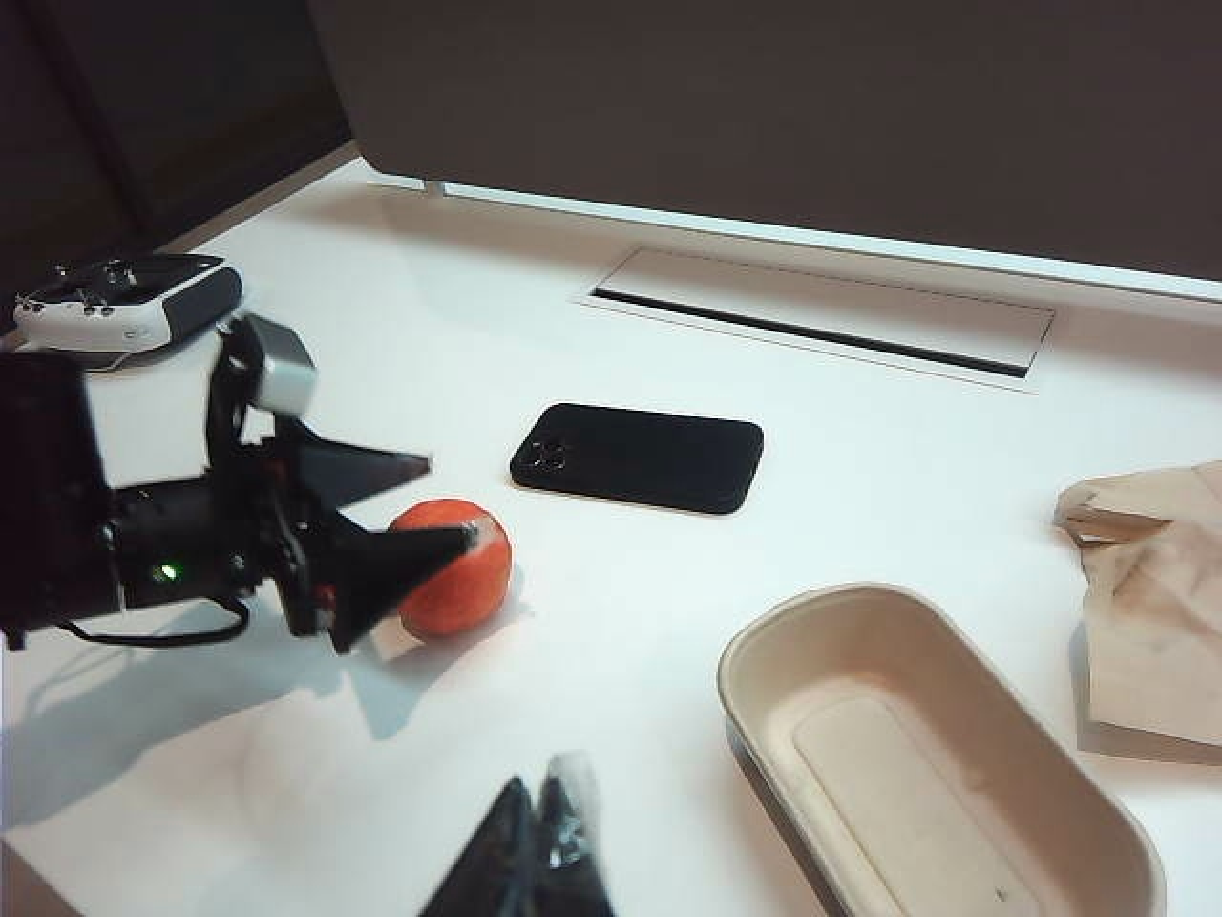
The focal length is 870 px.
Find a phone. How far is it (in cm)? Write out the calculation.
Pixel: (613, 453)
Endpoints: (520, 446), (755, 470)
Size in the image = √((755 - 520)² + (470 - 446)²) = 236 px
Actual size ≈ 16.6 cm
Depth = focal length · actual size / size in the image = 870 · 16.6 / 236 = 61.2 cm
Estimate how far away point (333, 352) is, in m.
0.774
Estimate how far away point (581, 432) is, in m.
0.611
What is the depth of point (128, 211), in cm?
262.4
